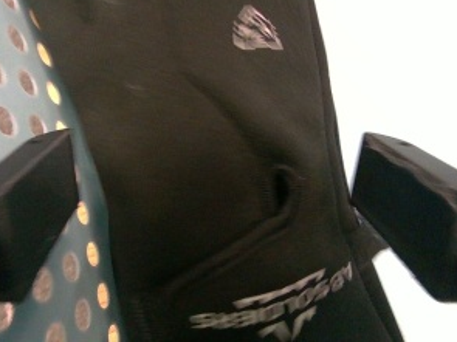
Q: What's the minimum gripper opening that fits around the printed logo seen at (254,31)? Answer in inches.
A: Roughly 0.5 inches.
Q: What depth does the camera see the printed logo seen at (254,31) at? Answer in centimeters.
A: It's about 10.6 centimeters away.
